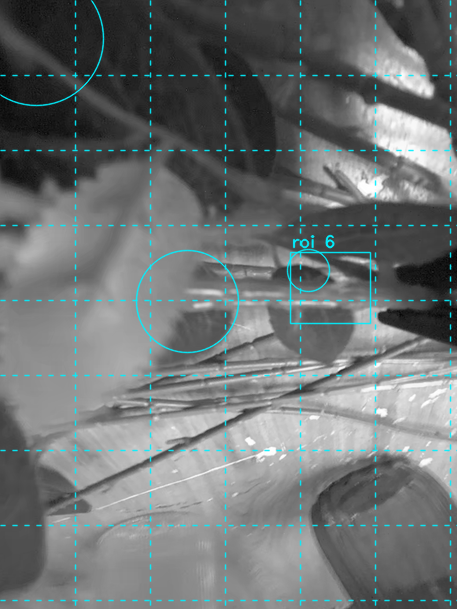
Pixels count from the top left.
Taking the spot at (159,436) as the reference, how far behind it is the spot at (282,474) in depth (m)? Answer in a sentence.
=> Taking the spot at (159,436) as the reference, the spot at (282,474) is farther away by 0.055 meters.
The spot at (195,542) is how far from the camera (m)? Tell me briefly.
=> The depth of the spot at (195,542) is 0.241 meters.
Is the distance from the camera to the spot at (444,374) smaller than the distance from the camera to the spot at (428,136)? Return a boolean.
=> false
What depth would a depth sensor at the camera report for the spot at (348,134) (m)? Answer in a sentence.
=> From the viewpoint of this photo, the spot at (348,134) is 0.105 meters away.
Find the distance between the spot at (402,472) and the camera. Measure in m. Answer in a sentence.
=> From the lens, the spot at (402,472) is about 0.236 meters away.
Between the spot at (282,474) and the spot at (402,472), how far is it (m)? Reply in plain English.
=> Straight-line distance, the spot at (402,472) to the spot at (282,474): 0.081 meters.
